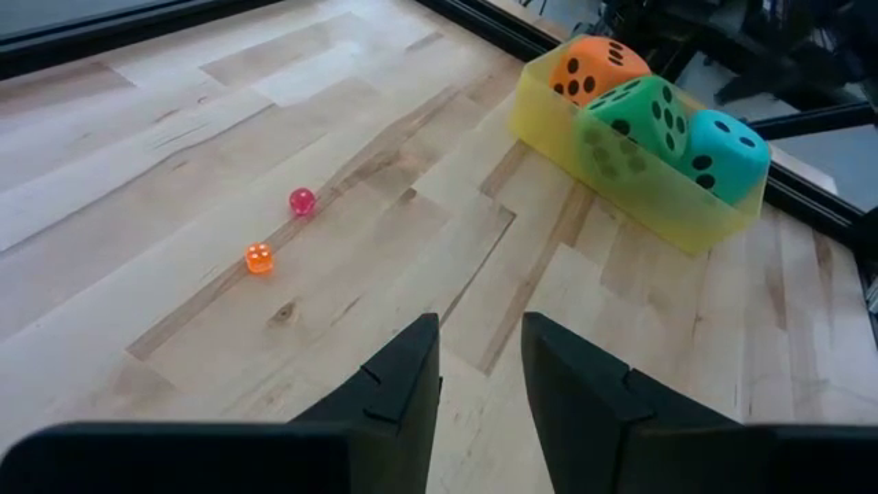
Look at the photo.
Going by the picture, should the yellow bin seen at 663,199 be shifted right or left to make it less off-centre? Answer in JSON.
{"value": "left"}
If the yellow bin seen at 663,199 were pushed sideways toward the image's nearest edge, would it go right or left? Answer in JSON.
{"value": "right"}
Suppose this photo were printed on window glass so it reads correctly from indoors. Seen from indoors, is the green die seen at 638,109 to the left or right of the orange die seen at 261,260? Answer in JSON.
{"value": "right"}
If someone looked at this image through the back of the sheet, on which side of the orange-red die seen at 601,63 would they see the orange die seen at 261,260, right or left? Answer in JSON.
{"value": "right"}
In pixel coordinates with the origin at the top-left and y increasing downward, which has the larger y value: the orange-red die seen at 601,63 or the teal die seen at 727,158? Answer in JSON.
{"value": "the teal die"}
